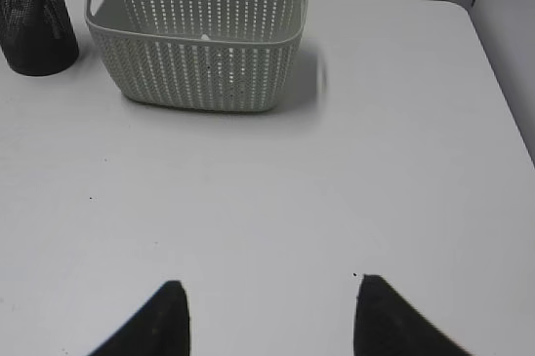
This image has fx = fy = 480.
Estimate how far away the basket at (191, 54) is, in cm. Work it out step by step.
Actual span ≈ 17.7 cm
Edges: (102, 56), (295, 56)
Apparent span = 295 − 102 = 193 px
Distance from the camera = focal length × actual span ÷ apparent span = 480 × 17.7 ÷ 193 = 44.0 cm
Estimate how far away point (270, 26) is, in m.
0.532
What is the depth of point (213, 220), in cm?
40.0
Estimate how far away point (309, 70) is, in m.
0.533
